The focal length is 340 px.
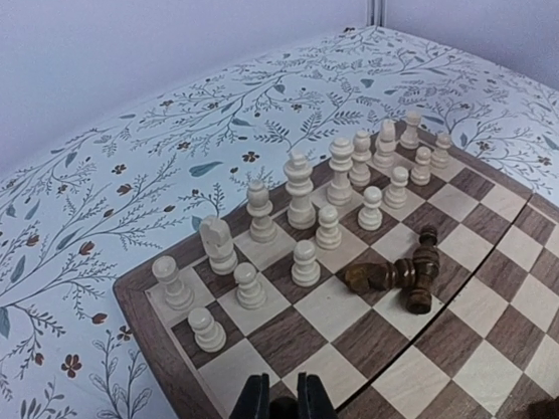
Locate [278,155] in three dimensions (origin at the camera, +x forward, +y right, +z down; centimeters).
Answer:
(32.3, -0.1, -5.1)

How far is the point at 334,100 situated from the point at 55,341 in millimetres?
374

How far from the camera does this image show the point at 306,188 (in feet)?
0.66

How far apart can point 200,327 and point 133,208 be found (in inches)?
6.92

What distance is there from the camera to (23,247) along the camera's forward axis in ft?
0.87

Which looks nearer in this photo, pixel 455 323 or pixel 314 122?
pixel 455 323

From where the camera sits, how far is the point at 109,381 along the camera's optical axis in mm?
175

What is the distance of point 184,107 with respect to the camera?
0.42 meters

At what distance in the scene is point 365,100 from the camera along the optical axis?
391mm

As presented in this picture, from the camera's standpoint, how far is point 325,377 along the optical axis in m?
0.15

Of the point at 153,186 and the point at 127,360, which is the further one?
the point at 153,186

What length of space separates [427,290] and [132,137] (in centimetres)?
35.9

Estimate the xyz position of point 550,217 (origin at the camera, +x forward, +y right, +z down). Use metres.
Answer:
(0.203, 0.204, 0.005)

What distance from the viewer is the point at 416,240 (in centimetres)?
20.3

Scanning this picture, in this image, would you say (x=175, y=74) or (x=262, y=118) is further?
(x=175, y=74)

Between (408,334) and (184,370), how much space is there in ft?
0.38

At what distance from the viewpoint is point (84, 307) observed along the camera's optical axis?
21.5 centimetres

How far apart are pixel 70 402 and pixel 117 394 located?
3.5 cm

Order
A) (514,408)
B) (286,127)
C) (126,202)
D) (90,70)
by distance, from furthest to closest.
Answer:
(90,70)
(286,127)
(126,202)
(514,408)

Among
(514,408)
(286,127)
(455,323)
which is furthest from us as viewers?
(286,127)

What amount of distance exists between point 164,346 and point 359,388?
0.10 metres

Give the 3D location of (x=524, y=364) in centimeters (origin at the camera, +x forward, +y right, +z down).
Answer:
(13.6, 12.9, 8.1)

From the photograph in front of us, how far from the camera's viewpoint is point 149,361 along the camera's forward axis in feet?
0.53
